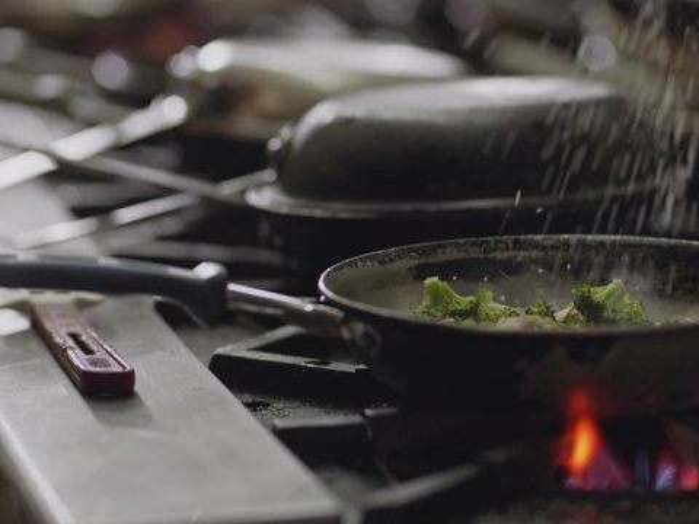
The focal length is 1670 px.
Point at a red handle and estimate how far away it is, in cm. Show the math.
Position in the image: (82, 350)
Opposite edges: (35, 303), (124, 393)
Size in the image = √((124 - 35)² + (393 - 303)²) = 127 px
Actual size ≈ 6.9 cm
Distance = focal length · actual size / size in the image = 1670 · 6.9 / 127 = 90.7 cm
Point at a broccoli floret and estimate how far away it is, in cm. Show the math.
Position in the image: (459, 304)
Opposite edges: (424, 299), (519, 313)
Size in the image = √((519 - 424)² + (313 - 299)²) = 96 px
Actual size ≈ 4.9 cm
Distance = focal length · actual size / size in the image = 1670 · 4.9 / 96 = 85.2 cm
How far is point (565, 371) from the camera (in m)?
0.758
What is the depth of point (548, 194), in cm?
106.5
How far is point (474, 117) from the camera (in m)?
1.070
